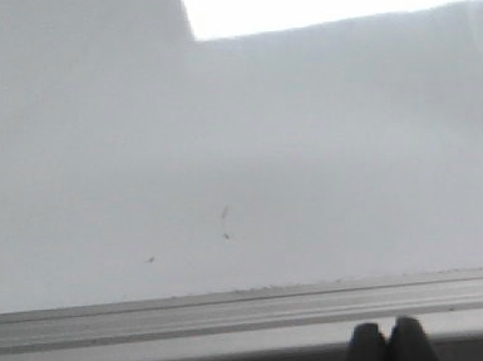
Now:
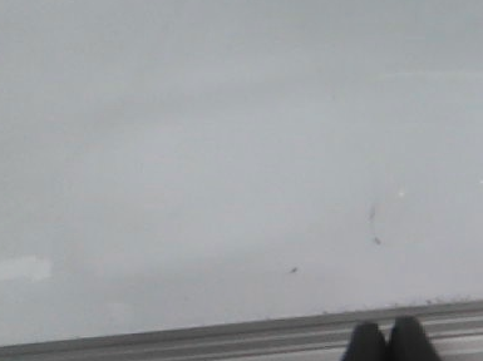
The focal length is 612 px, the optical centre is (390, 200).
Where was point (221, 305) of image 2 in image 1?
[80, 289]
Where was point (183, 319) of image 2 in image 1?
[42, 301]
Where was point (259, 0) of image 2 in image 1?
[152, 48]
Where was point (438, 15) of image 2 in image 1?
[289, 70]
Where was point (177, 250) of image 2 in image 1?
[48, 240]
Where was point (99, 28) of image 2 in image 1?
[16, 57]
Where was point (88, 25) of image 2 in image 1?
[7, 55]
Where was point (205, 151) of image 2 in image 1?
[88, 157]
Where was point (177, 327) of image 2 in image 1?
[35, 309]
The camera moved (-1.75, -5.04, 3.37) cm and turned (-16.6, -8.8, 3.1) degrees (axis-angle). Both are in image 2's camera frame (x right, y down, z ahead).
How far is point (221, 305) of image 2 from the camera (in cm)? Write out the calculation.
In image 1: (80, 289)
Lens distortion: small
Without the rotation = (80, 289) rotated by (16.6, 8.8, -3.1) degrees = (192, 123)
Parallax in y = 123 − 305 = -182 px
Pixels from centre = 123 − 200 = -77 px
Depth = (focal length × move down − pixels from centre × move ahead) ÷ parallax = (612 × (-5.04) − (-77) × 3.37) ÷ (-182) = (-3084.48 − (-259.49)) ÷ (-182) = -2824.99 ÷ (-182) = 15.5 cm
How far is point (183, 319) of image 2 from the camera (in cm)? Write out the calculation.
In image 1: (42, 301)
Lens distortion: small
Without the rotation = (42, 301) rotated by (16.6, 8.8, -3.1) degrees = (161, 136)
Parallax in y = 136 − 319 = -183 px
Pixels from centre = 136 − 200 = -64 px
Depth = (focal length × move down − pixels from centre × move ahead) ÷ parallax = (612 × (-5.04) − (-64) × 3.37) ÷ (-183) = (-3084.48 − (-215.68)) ÷ (-183) = -2868.8 ÷ (-183) = 15.7 cm
